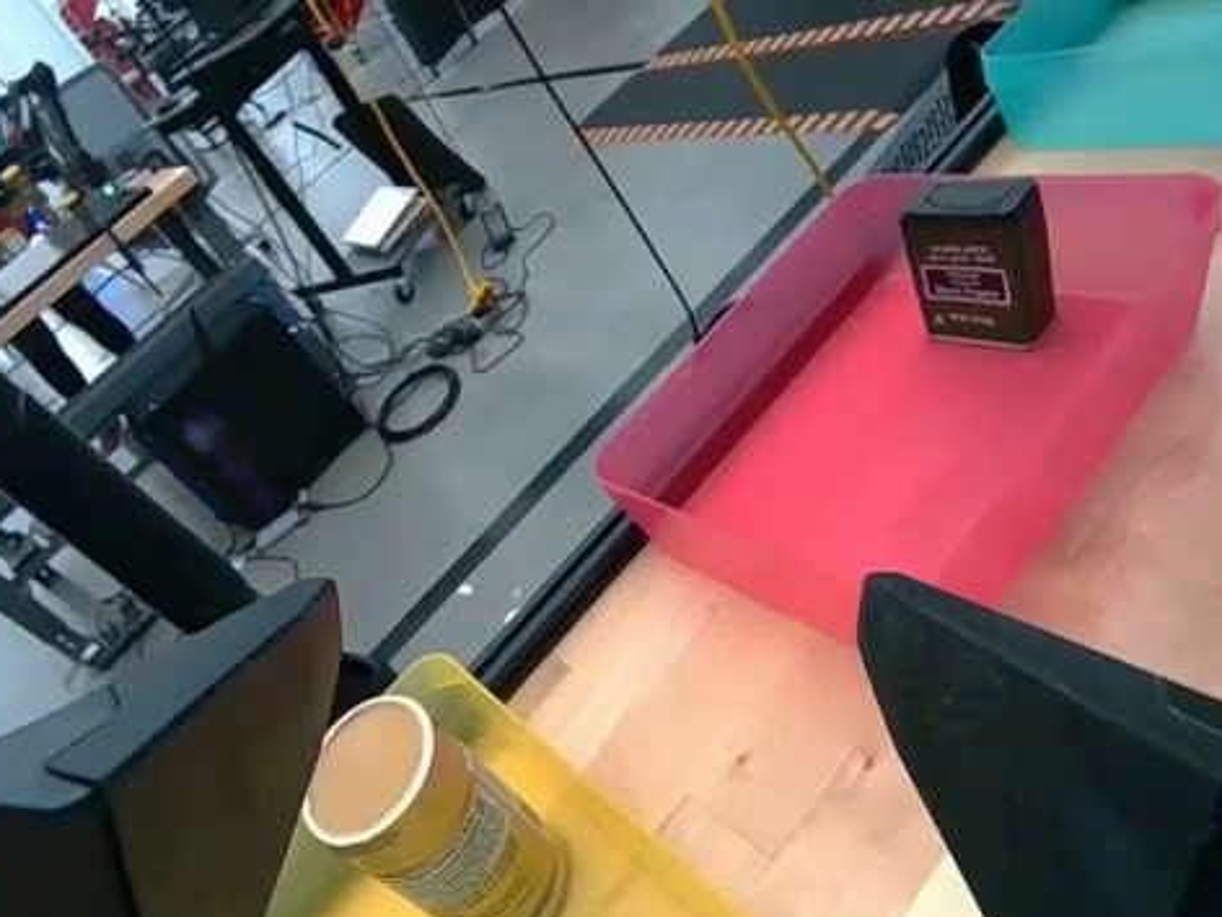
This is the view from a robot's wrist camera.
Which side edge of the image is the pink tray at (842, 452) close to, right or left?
right

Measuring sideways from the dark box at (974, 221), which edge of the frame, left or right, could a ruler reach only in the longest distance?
left

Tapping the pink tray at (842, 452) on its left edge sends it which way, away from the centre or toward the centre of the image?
away from the centre

